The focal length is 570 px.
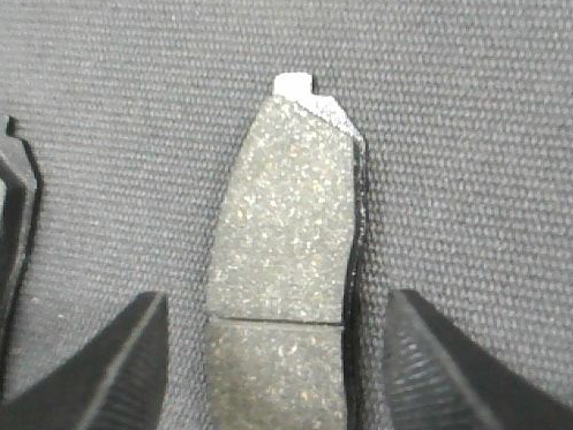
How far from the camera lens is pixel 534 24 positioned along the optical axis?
0.138m

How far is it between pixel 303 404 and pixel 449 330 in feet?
0.163

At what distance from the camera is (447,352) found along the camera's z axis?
9.0 centimetres

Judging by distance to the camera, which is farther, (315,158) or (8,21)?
(8,21)

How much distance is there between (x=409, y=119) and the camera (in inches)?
5.67

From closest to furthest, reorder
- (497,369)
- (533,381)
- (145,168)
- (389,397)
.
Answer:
(497,369), (389,397), (533,381), (145,168)

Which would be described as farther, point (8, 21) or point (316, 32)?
point (8, 21)

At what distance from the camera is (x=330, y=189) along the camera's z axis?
13.5 cm

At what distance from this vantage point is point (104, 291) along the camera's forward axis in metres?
0.163

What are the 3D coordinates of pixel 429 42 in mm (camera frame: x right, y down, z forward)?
(36, -44, 144)

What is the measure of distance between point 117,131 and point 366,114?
7.2 cm

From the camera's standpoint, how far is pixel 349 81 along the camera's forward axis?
0.485 feet

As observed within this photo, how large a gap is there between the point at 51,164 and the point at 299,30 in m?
0.083

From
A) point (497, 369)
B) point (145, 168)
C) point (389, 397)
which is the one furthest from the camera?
point (145, 168)

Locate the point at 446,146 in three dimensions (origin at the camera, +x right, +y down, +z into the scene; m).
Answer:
(0.040, -0.017, 0.142)

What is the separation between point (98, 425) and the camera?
0.245 ft

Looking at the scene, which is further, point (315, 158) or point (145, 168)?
point (145, 168)

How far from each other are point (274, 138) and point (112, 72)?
0.060 meters

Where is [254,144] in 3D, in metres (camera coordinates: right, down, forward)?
(-0.008, -0.018, 0.141)

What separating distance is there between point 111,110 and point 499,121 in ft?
0.349

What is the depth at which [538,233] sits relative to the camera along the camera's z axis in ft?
0.447

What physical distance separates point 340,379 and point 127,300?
66mm

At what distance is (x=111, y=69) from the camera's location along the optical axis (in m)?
0.165
